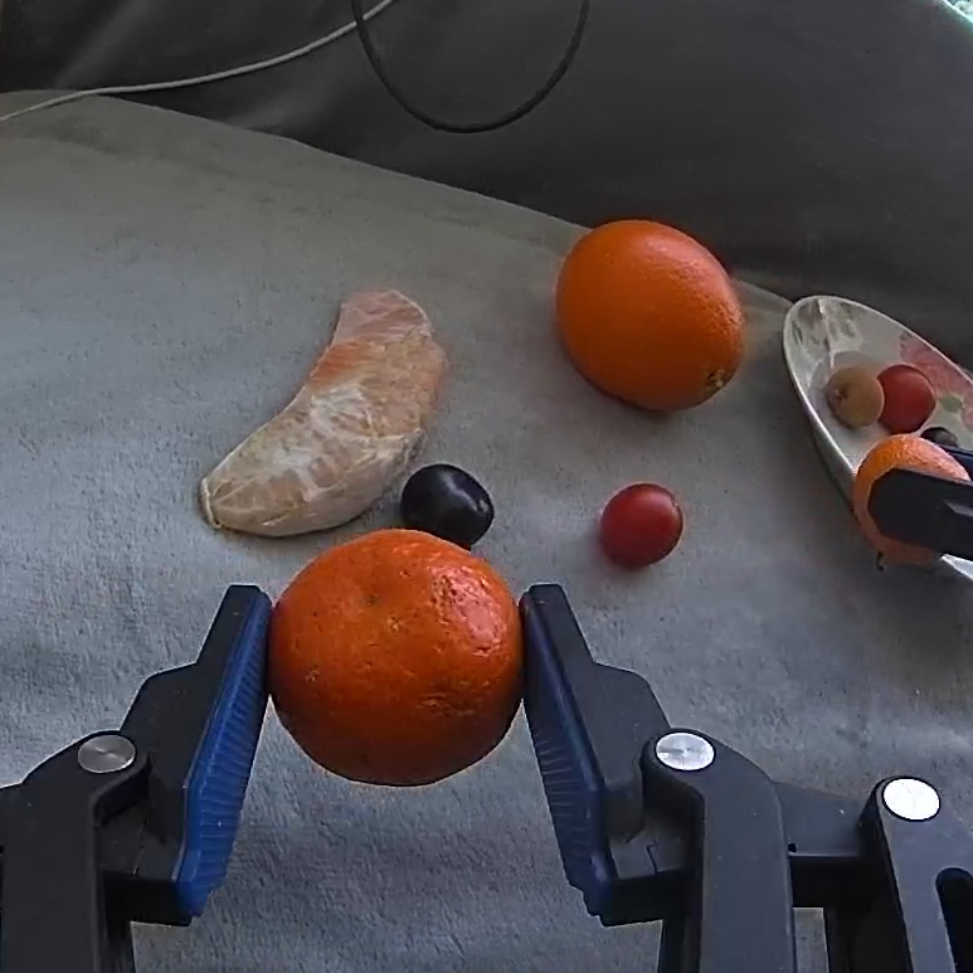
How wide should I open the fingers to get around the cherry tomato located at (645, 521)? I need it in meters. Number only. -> 0.026
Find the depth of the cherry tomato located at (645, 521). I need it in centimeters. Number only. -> 21.0
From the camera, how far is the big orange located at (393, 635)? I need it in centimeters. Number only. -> 10.1
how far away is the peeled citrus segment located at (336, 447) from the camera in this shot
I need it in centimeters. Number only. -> 19.5
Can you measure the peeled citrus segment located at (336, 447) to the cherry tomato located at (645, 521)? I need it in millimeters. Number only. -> 89
